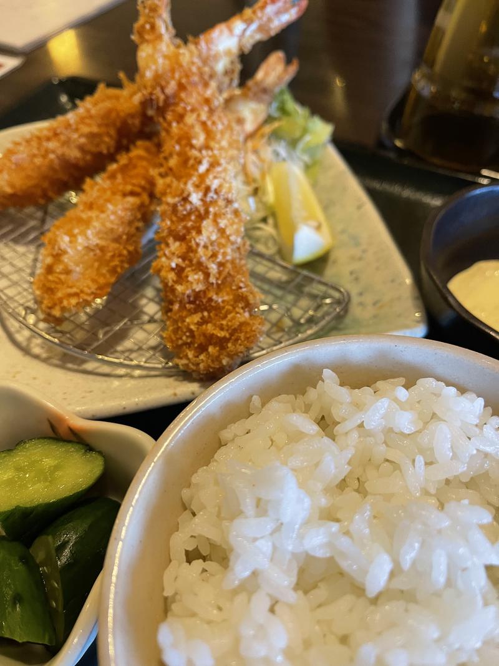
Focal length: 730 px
Would you mind estimating how wide the fried shrimp near 203,235 is? -> For the fried shrimp near 203,235, the width is 31 millimeters.
Which one is farther, camera-wise: the fried shrimp near 203,235 or the lemon wedge near 297,214? -> Of the fried shrimp near 203,235 and the lemon wedge near 297,214, the one with the larger depth is the lemon wedge.
